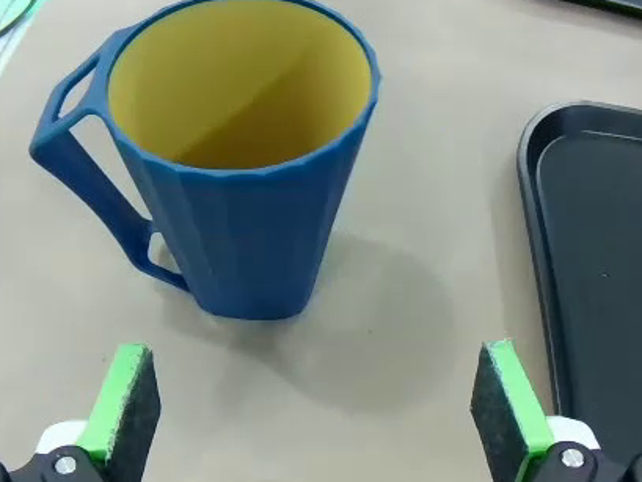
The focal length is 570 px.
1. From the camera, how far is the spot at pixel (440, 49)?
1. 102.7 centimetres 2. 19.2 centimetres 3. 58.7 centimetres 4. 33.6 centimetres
4
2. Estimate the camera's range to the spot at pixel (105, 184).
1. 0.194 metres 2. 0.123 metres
1
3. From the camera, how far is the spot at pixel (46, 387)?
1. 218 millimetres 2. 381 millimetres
1
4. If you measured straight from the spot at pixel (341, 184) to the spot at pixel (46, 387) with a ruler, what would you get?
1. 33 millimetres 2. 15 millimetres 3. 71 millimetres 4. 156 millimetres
4
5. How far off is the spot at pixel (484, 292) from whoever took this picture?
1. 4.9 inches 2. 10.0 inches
2
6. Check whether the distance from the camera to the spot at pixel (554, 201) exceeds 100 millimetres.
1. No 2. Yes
2
